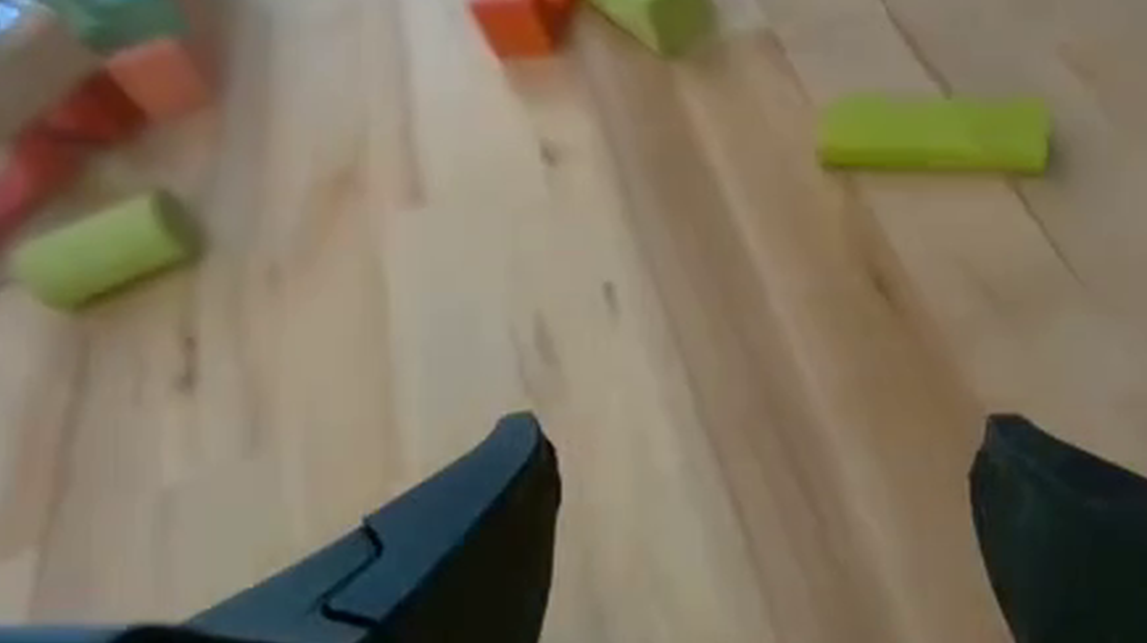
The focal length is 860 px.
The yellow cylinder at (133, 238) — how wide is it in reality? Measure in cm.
~2.9cm
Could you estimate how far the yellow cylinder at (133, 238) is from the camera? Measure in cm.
~33.3cm
